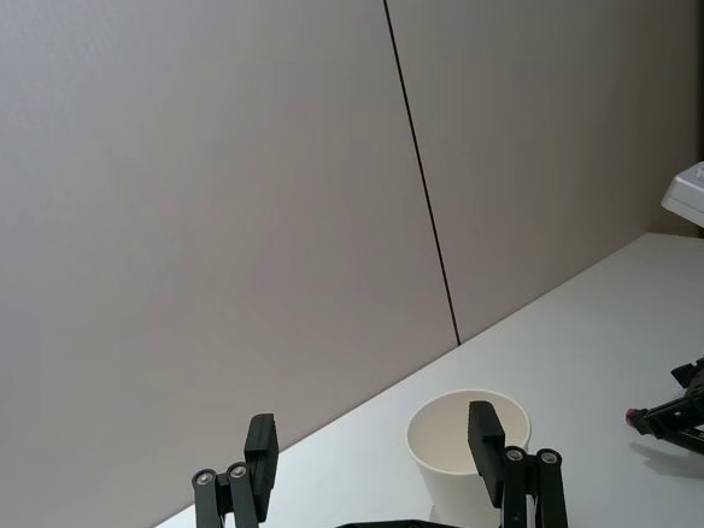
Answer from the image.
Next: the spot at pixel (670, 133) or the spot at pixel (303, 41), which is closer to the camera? spot at pixel (303, 41)
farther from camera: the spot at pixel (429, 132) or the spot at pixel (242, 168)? spot at pixel (429, 132)
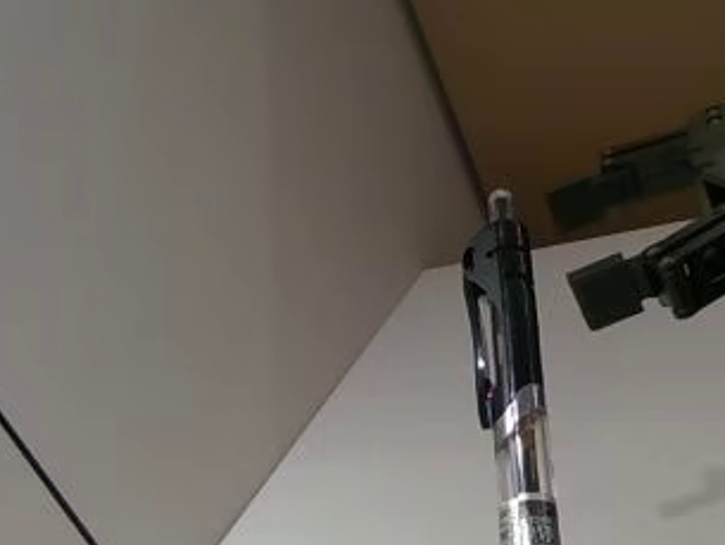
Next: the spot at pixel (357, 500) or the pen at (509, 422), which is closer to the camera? pen at (509, 422)
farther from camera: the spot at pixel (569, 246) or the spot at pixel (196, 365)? spot at pixel (569, 246)
